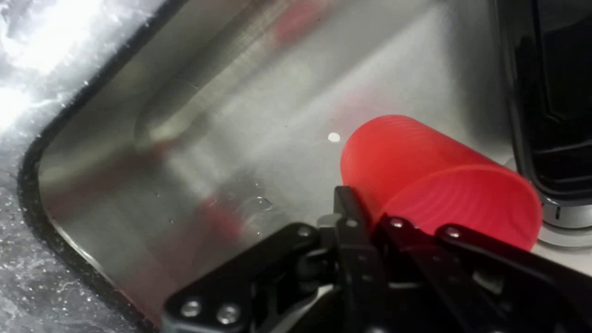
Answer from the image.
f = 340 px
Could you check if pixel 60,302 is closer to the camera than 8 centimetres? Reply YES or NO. NO
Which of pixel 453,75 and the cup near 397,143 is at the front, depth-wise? the cup near 397,143
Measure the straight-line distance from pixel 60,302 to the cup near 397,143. 20.1 centimetres
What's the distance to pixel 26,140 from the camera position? 15.1 centimetres
